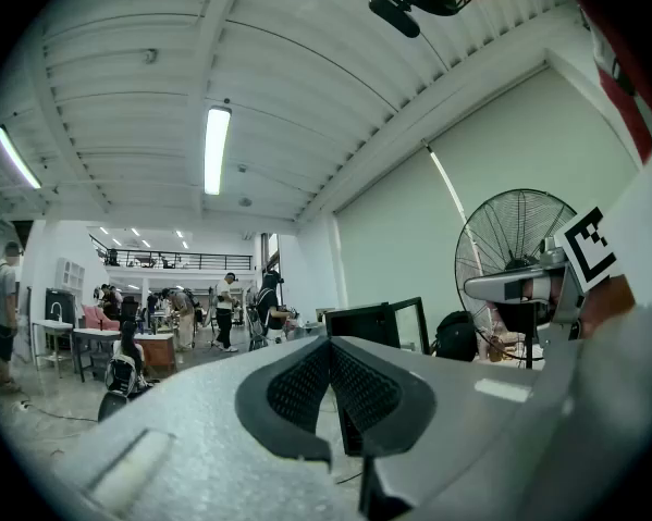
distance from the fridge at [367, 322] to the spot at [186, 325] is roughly 3.79 m
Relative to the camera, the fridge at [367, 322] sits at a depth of 0.92 m.
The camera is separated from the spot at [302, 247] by 3.32 m.
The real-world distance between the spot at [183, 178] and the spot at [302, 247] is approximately 2.37 m.
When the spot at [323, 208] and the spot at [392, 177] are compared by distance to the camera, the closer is the spot at [392, 177].
